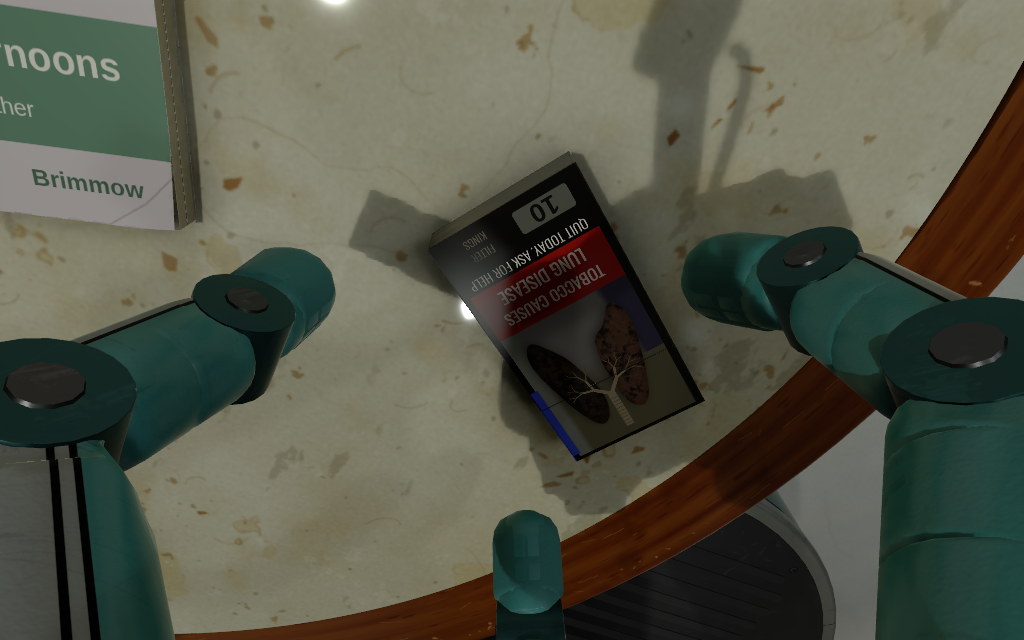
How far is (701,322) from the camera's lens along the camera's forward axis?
0.621 ft

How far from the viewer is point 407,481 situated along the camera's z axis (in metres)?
0.216

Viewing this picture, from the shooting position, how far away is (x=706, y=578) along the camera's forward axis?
0.553 metres

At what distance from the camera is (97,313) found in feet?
0.597

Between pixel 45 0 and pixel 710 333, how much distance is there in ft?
0.648

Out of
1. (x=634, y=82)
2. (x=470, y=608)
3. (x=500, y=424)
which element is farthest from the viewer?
(x=470, y=608)

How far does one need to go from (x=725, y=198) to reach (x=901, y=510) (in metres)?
0.125

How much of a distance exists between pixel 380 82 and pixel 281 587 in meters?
0.201

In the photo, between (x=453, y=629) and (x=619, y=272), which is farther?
(x=453, y=629)

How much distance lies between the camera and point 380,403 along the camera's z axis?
20.0cm

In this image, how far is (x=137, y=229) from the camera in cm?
17.0

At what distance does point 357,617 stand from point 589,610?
382 mm

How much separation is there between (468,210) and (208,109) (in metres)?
0.074

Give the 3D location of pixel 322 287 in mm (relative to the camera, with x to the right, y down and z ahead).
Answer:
(-39, -7, 120)

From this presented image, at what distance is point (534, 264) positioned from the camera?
0.533 feet

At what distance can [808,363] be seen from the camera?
0.198 meters

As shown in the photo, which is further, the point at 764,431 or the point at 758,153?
the point at 764,431

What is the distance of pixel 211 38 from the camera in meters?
0.149

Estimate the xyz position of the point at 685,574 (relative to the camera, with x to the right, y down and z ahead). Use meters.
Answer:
(0.163, 0.240, 0.552)

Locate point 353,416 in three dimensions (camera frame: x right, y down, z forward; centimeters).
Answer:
(-5.5, 3.3, 20.2)

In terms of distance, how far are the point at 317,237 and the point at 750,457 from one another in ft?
0.554

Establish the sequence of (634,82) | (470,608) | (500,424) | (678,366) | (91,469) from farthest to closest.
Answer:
(470,608), (500,424), (678,366), (634,82), (91,469)

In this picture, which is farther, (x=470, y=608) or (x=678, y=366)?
(x=470, y=608)
